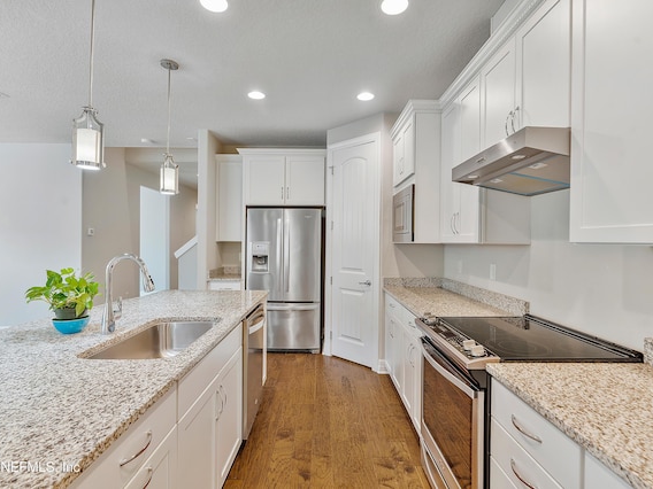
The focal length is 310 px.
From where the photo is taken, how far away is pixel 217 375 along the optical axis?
146 centimetres

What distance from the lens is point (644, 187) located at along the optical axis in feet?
2.87

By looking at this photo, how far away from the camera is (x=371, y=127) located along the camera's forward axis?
3.35m

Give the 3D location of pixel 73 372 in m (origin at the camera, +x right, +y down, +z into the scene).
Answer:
(-0.79, 0.40, 0.97)

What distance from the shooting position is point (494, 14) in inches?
73.0

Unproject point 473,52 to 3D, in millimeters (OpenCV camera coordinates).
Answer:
(1042, -1372, 2255)

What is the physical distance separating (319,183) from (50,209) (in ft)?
13.2

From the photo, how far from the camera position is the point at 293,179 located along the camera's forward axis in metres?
3.85

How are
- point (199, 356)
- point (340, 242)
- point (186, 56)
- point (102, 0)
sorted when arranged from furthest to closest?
point (340, 242) > point (186, 56) > point (102, 0) > point (199, 356)

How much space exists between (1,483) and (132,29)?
2.43 m

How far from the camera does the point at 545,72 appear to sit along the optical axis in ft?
4.21

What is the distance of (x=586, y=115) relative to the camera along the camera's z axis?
1.08 meters

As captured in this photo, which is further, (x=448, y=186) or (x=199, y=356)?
(x=448, y=186)

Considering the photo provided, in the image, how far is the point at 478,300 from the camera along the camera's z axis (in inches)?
93.2

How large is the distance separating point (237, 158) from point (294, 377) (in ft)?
8.93

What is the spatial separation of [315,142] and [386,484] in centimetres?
377

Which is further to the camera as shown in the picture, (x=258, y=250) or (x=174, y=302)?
(x=258, y=250)

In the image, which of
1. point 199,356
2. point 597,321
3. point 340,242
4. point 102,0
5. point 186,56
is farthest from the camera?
point 340,242

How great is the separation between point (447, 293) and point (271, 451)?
186 cm

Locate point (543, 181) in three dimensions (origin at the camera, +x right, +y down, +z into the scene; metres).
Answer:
(1.04, -0.30, 1.52)

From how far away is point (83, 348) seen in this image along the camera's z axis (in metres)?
1.18

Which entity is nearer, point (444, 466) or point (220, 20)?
point (444, 466)

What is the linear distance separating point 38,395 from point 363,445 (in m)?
1.82
